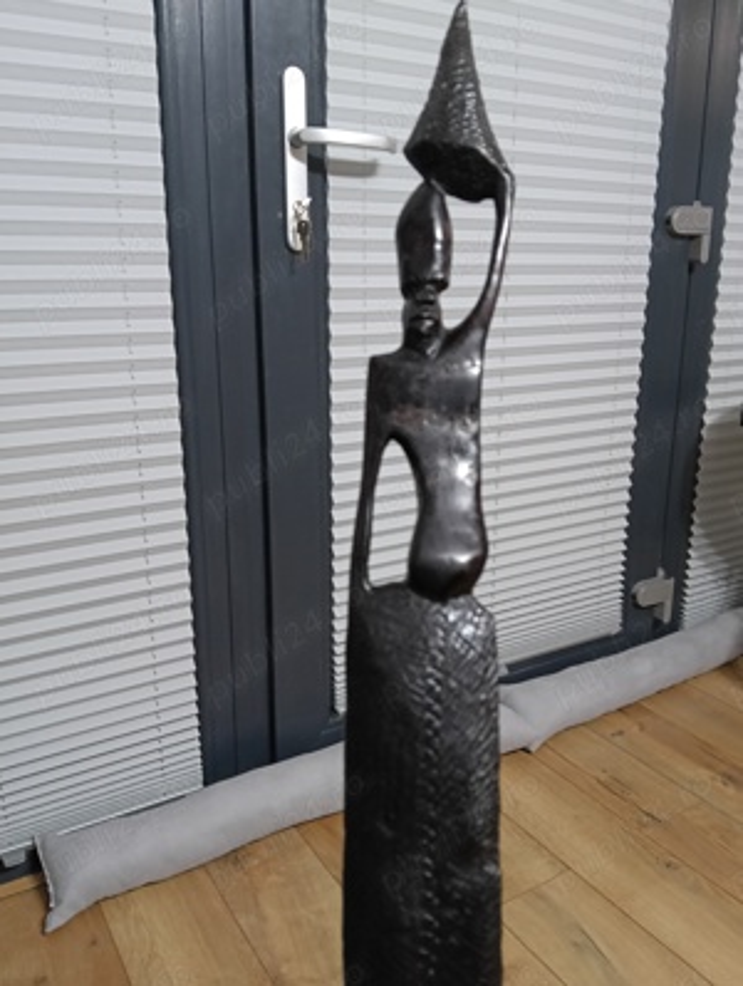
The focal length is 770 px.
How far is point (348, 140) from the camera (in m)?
1.042
